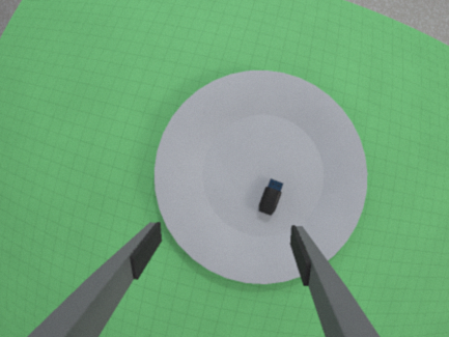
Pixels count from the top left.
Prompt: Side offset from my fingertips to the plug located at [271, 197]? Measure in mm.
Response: About 36 millimeters to the right, I think.

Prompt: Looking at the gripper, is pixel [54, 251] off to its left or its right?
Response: Should be left.

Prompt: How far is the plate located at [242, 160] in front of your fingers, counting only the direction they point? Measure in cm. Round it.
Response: 15 centimeters ahead.

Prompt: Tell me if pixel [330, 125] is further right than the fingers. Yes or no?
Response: yes

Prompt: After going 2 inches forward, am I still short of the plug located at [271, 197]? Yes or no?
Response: yes

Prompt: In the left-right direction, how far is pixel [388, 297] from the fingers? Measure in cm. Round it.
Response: 18 centimeters to the right, more or less.

